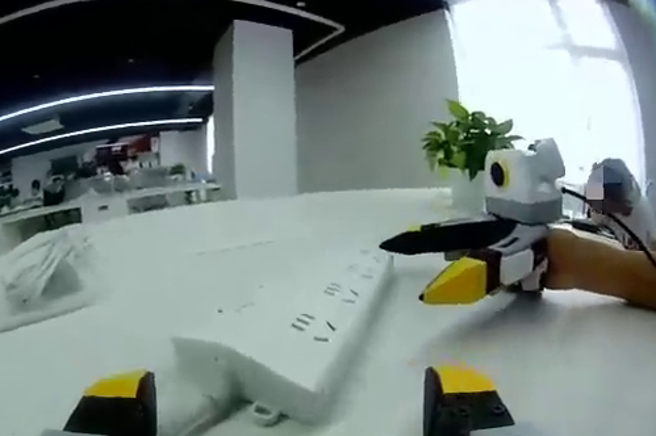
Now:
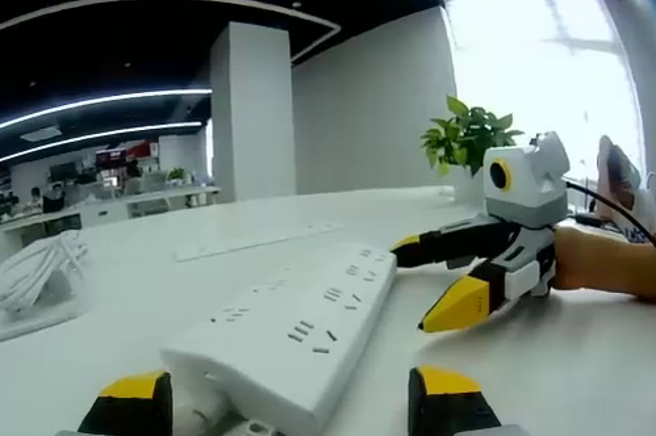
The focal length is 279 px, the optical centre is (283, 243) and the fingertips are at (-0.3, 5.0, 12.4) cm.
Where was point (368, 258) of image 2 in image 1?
[366, 256]
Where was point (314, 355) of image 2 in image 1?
[315, 343]
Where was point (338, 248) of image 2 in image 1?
[338, 247]
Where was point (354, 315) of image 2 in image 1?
[352, 308]
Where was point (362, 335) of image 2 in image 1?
[360, 325]
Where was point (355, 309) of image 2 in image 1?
[353, 302]
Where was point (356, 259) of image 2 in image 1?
[355, 257]
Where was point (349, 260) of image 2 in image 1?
[348, 258]
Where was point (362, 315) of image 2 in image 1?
[360, 308]
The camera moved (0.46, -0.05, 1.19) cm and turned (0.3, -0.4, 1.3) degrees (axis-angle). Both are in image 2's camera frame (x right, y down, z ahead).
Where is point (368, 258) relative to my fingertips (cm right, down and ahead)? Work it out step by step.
Match in image 1: (366, 256)
Lens distortion: small
Without the rotation = (366, 256) rotated by (-0.3, 0.4, -1.3) degrees = (368, 256)
Disparity in y = 256 - 258 = -2 px, too small to triangulate
Depth by eye ≈ 21.8 cm
Right of the camera ≈ 6.9 cm
Down from the camera ≈ 1.1 cm
From the fingertips = (right, down, depth) - fingertips = (6.9, 1.1, 21.8) - (-0.3, 5.0, 12.4) = (7.2, -3.9, 9.4) cm
If I closed now, would that point be between the fingertips? no
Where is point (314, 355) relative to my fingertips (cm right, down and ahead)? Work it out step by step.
Match in image 1: (315, 343)
Lens distortion: too large to triangulate
Depth by eye ≈ 11.1 cm
Right of the camera ≈ 1.3 cm
Down from the camera ≈ 4.7 cm
From the fingertips = (right, down, depth) - fingertips = (1.3, 4.7, 11.1) - (-0.3, 5.0, 12.4) = (1.6, -0.3, -1.3) cm
If I closed now, would that point be between the fingertips? yes
